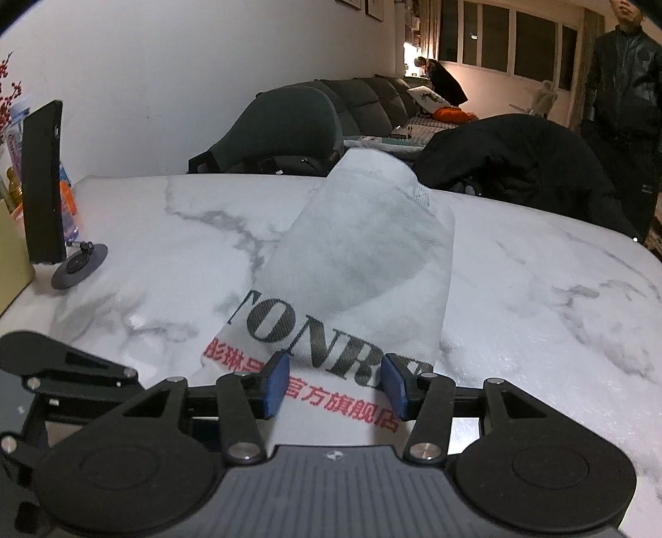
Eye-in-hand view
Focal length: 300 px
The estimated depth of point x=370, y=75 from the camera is 231.0 cm.
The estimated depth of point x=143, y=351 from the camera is 18.8 cm.
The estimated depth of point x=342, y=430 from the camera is 13.9 cm.
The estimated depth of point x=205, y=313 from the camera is 21.8 cm.
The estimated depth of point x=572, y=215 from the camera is 61.2 cm.
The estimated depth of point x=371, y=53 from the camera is 221.5 cm.
